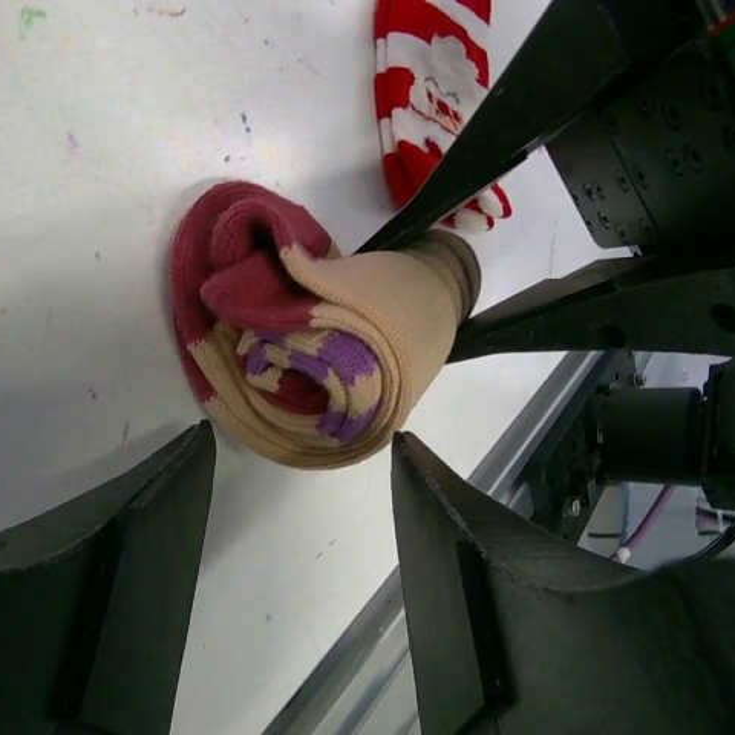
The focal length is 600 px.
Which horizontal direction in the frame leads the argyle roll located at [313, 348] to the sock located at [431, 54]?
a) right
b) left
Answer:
a
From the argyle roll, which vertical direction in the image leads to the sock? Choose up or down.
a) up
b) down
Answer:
a
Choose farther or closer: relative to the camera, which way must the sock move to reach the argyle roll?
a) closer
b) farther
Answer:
a
